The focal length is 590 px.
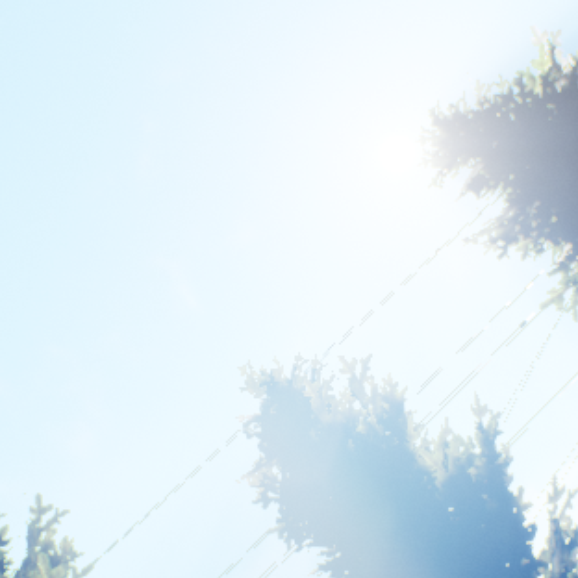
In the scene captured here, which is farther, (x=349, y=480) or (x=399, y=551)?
(x=349, y=480)

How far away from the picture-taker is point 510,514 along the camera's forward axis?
18.0ft

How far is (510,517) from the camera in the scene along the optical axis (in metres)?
5.48

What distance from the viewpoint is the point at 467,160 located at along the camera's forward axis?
1061cm

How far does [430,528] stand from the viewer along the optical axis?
5.59 m

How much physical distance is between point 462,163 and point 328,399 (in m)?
5.62

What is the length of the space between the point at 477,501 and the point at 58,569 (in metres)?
5.19

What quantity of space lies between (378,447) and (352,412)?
1076mm

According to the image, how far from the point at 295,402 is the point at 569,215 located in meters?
4.26

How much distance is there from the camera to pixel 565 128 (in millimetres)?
7965

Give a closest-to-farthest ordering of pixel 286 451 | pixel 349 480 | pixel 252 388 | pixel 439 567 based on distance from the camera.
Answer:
pixel 439 567
pixel 349 480
pixel 286 451
pixel 252 388

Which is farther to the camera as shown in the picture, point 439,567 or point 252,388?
point 252,388

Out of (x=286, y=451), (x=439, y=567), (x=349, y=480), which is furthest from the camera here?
(x=286, y=451)

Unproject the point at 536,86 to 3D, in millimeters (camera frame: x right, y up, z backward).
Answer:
(3682, 2908, -9116)

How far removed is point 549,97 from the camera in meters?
8.64

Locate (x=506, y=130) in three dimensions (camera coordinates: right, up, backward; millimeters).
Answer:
(3517, 2449, -9798)

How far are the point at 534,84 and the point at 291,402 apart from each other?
224 inches

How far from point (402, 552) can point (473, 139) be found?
769 cm

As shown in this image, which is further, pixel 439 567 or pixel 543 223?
pixel 543 223

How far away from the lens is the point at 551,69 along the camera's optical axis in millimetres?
8636

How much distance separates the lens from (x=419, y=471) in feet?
20.2

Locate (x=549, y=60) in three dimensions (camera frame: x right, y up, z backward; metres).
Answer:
(3.83, 3.25, -9.05)

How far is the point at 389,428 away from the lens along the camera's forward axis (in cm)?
722
